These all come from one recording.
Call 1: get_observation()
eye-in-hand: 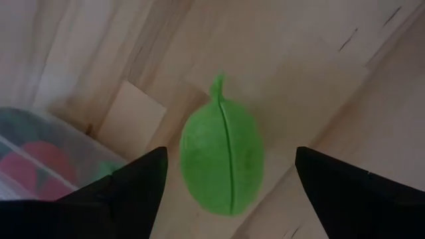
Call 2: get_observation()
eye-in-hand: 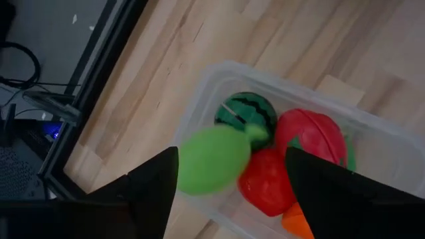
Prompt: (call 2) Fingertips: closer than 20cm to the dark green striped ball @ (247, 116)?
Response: yep

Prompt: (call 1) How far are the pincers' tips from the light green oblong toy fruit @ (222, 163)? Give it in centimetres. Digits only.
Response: 1.0

